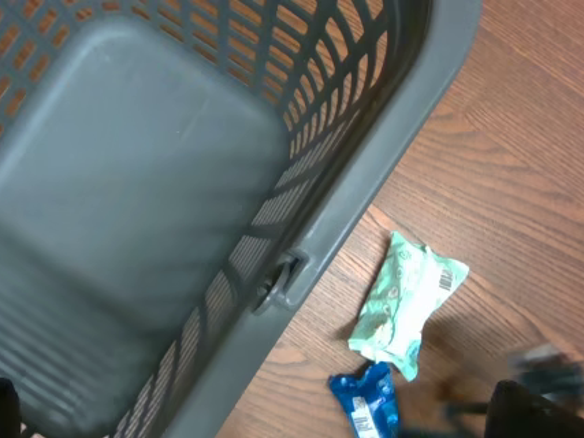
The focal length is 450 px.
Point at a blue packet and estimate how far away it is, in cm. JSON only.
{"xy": [368, 398], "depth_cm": 41.2}
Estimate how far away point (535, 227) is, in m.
0.440
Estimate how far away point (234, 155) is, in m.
0.417
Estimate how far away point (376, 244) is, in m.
0.439
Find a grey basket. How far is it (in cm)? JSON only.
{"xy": [177, 134], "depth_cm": 41.7}
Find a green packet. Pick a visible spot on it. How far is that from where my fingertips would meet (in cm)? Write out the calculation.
Where the fingertips would meet: pixel (242, 405), depth ≈ 9.5 cm
Green packet: pixel (419, 278), depth ≈ 40.3 cm
Forward = object depth − fingertip depth = 40.3 − 9.5 = 30.8 cm
Right of the fingertips ≈ 15.7 cm
Down from the fingertips ≈ -0.6 cm
Total distance = √(forward² + right² + down²) = √(30.8² + 15.7² + (-0.6)²) = 34.6 cm
